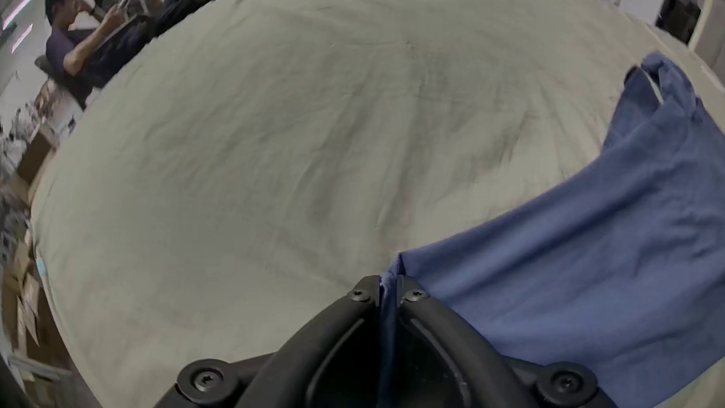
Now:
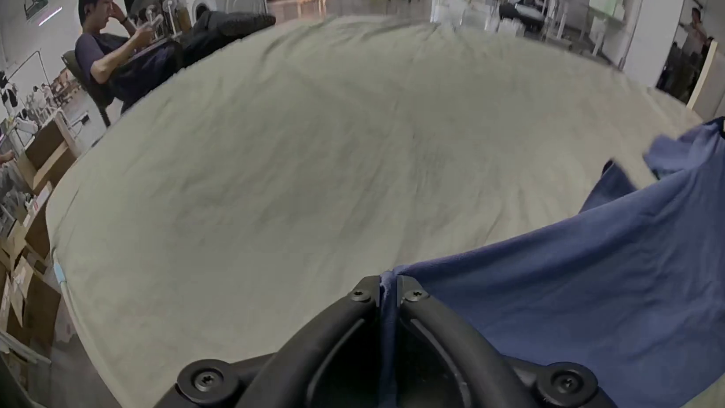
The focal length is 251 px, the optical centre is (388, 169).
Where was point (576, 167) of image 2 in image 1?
[594, 74]
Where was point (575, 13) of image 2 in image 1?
out of view
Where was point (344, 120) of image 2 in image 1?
[326, 37]
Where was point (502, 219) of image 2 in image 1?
[529, 117]
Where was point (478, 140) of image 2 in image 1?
[483, 44]
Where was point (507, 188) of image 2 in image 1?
[526, 87]
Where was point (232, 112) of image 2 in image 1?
[203, 55]
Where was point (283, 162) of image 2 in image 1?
[258, 84]
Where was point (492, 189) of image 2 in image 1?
[509, 87]
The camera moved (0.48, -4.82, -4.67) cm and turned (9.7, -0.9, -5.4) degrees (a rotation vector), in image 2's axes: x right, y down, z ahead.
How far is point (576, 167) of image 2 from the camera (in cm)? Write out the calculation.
In image 1: (594, 74)
Lens distortion: too large to triangulate
Depth by eye ≈ 27.4 cm
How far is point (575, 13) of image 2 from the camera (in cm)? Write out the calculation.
In image 1: out of view, so can't triangulate
Depth by eye ≈ 333.0 cm
